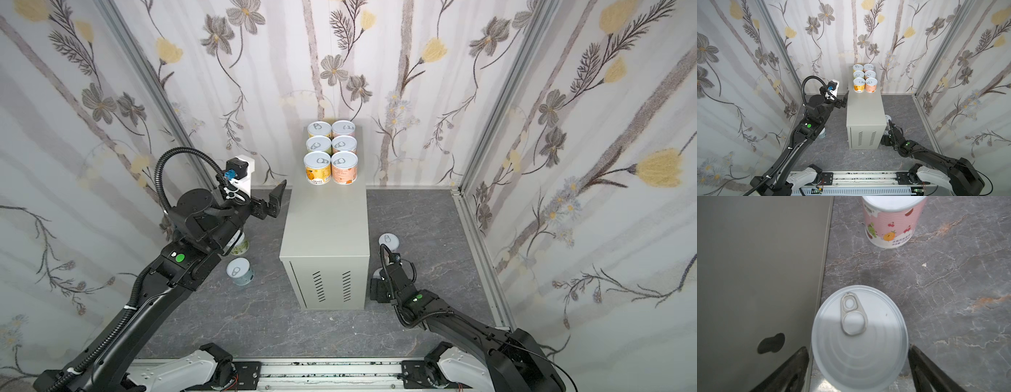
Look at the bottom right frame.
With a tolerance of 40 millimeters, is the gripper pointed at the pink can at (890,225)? no
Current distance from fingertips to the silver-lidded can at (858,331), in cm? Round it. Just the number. 2
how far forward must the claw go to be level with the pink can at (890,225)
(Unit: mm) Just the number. 77
